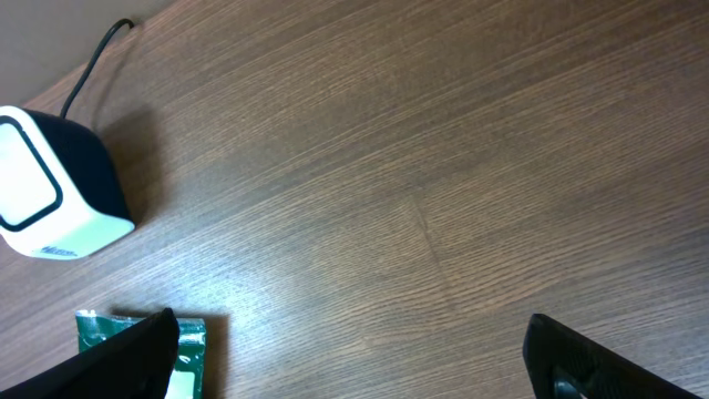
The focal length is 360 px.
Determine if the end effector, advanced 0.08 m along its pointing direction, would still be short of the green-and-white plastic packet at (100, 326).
yes
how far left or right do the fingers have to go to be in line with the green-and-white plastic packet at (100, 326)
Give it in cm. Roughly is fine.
Around 23 cm left.
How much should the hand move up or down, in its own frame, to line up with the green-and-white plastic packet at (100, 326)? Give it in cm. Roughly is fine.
The gripper should go 17 cm down.
